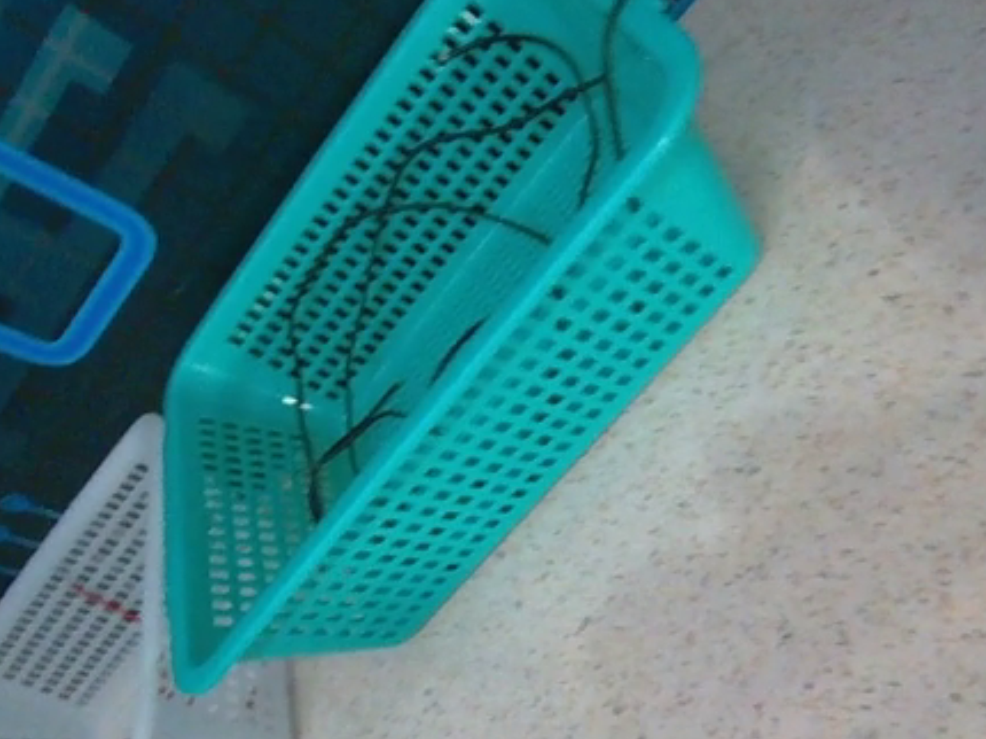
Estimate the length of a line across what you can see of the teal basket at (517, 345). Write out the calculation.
Actual size ≈ 33.8 cm
Edge pixels: (186, 687), (670, 21)
Size in the image = √((670 - 186)² + (687 - 21)²) = 823 px
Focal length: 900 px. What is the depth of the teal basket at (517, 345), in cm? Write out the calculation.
Depth = focal length × actual size / size in the image = 900 × 33.8 / 823 = 37.0 cm
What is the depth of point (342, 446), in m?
0.561
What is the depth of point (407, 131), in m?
0.506
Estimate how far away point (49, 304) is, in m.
0.550
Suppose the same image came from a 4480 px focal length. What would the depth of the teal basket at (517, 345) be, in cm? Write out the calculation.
Depth = focal length × actual size / size in the image = 4480 × 33.8 / 823 = 184.0 cm
